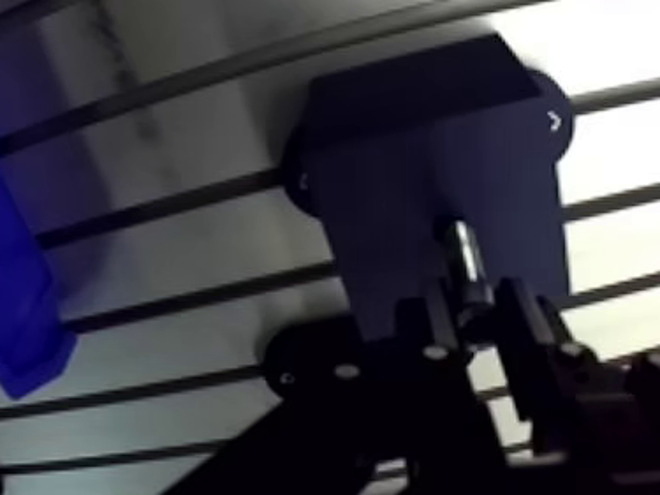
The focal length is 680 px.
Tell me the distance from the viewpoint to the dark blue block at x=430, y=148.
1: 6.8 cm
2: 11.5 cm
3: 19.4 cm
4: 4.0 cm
3
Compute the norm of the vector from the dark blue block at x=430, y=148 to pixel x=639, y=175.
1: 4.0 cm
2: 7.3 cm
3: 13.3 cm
3
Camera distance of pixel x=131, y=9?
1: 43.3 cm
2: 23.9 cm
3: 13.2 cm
2
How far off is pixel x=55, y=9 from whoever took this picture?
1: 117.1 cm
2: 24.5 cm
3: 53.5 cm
2
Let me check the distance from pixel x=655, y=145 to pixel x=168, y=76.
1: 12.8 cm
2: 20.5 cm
2
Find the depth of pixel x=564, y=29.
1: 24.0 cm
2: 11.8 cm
1
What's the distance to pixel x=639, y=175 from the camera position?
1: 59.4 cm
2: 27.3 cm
2
